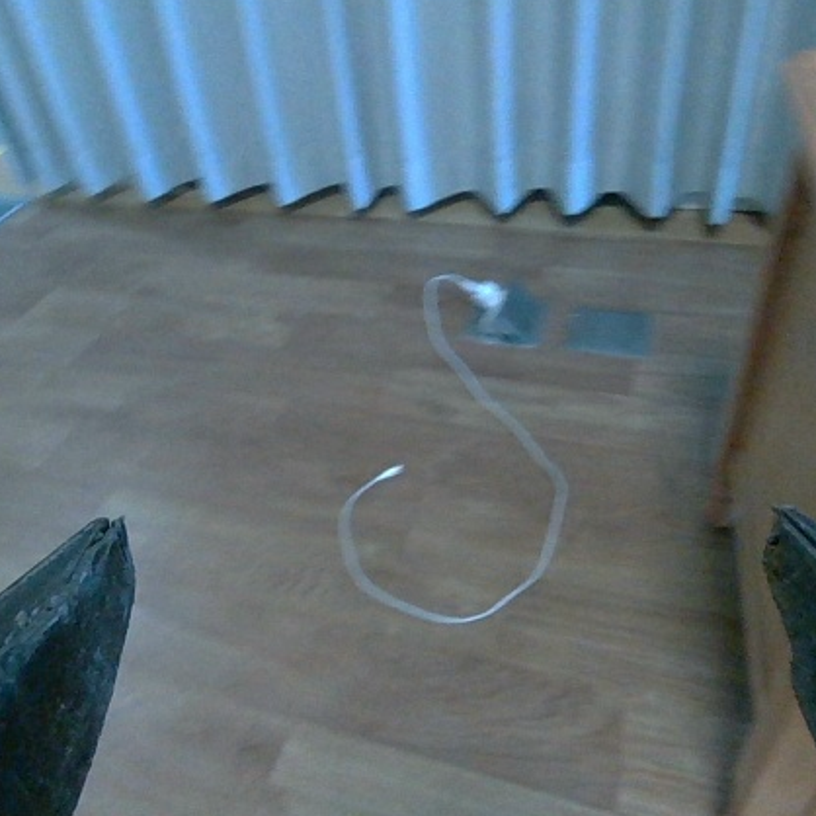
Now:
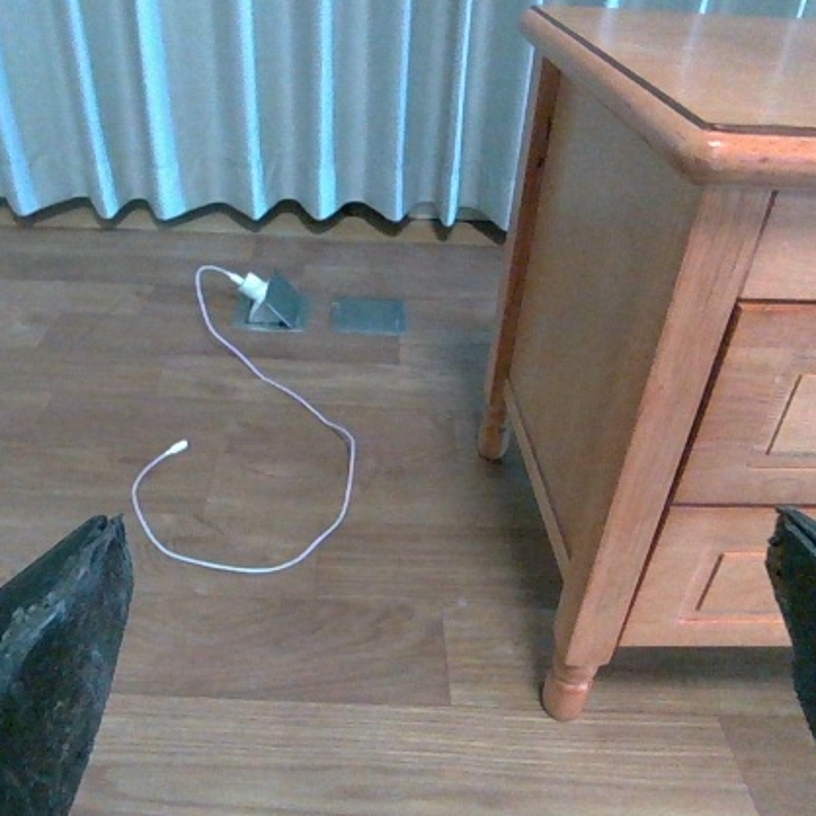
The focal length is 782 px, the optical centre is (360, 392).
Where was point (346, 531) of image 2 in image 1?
[541, 589]
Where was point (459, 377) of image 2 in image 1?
[697, 418]
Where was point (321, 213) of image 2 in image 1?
[571, 207]
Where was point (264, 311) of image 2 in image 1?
[496, 321]
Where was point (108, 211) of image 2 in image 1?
[360, 202]
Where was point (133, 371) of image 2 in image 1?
[362, 382]
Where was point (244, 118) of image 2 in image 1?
[496, 110]
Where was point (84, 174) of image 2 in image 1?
[341, 165]
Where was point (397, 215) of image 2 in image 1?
[657, 210]
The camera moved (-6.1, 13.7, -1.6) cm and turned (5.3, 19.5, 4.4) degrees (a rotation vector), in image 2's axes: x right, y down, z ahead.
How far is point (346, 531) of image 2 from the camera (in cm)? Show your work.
In image 1: (541, 589)
Lens distortion: small
Without the rotation = (541, 589) rotated by (-5.3, -19.5, -4.4) degrees = (290, 659)
Shift in y = 659 - 531 = 128 px
Pixels from centre = 659 - 392 = 267 px
Depth = (focal length * move down - pixels from centre * move ahead) / shift = (782 * 13.7 - 267 * (-1.6)) / 128 = (10713.4 - (-427.2)) / 128 = 11140.6 / 128 = 87.0 cm
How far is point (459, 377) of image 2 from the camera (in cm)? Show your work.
In image 1: (697, 418)
Lens distortion: small
Without the rotation = (697, 418) rotated by (-5.3, -19.5, -4.4) degrees = (417, 472)
Shift in y = 472 - 377 = 95 px
Pixels from centre = 472 - 392 = 80 px
Depth = (focal length * move down - pixels from centre * move ahead) / shift = (782 * 13.7 - 80 * (-1.6)) / 95 = (10713.4 - (-128)) / 95 = 10841.4 / 95 = 114.1 cm
